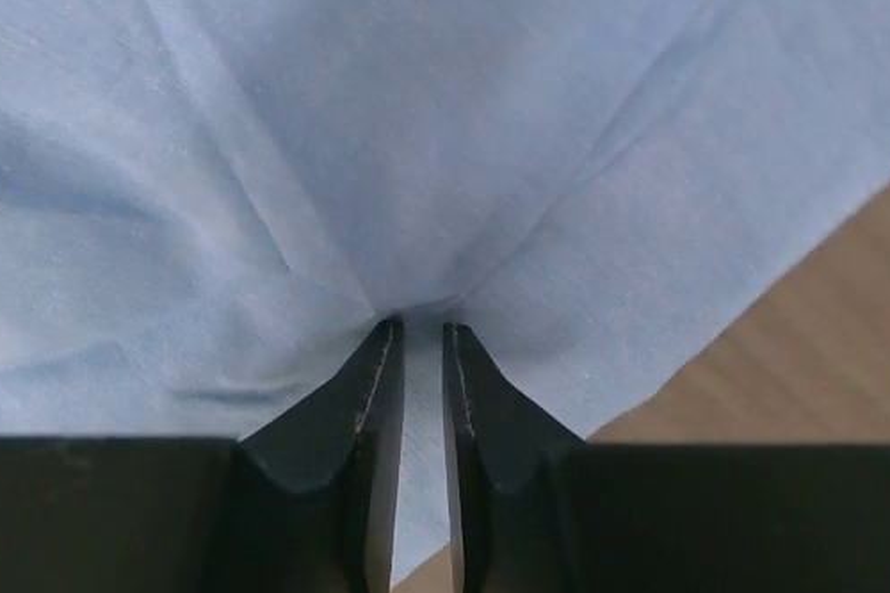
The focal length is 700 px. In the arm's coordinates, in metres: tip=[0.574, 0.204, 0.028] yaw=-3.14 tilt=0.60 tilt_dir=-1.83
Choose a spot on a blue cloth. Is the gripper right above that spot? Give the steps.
Blue cloth: at (396, 54)
Where the gripper would land: (418, 333)
Offset right in the picture ≈ -0.005 m
Offset up in the picture ≈ 0.058 m
Picture right, in the arm's axes = (cos(yaw), sin(yaw)) = (cos(-3.14), sin(-3.14)) = (-1.000, -0.002)
Picture up, in the arm's axes = (-sin(yaw), cos(yaw)) = (0.002, -1.000)
Move = offset right × picture right + offset up × picture up = -0.005 × (-1.000, -0.002) + 0.058 × (0.002, -1.000) = (0.005, -0.058) m
Goal = tip + move = (0.574, 0.204) + (0.005, -0.058) = (0.579, 0.146) m
Length of the move = √(0.005² + (-0.058)²) = 0.058 m
Lined up (within 0.02 m)? 0.058 ≥ 0.02, so no
